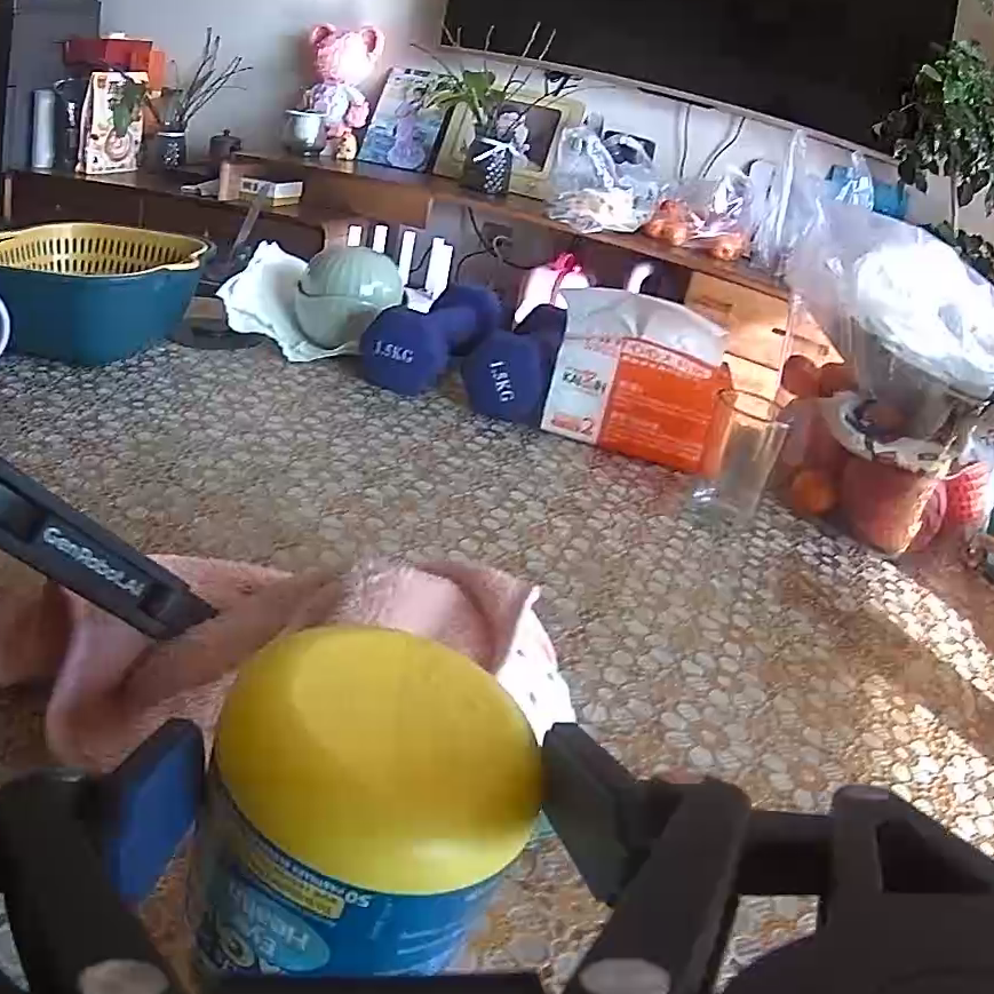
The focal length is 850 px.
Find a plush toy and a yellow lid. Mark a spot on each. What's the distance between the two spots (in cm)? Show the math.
Plush toy: at (347, 55), depth ≈ 193.5 cm
Yellow lid: at (372, 752), depth ≈ 11.4 cm
Difference across the image ≈ 127.5 cm
Depth difference = 193.5 − 11.4 = 182.1 cm
Total distance = √(difference across the image² + depth difference²) = √(127.5² + 182.1²) = 222.3 cm
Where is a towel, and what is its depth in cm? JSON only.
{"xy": [118, 685], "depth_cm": 26.9}
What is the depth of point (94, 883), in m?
0.069
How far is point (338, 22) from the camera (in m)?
1.983
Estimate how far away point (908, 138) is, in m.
1.338
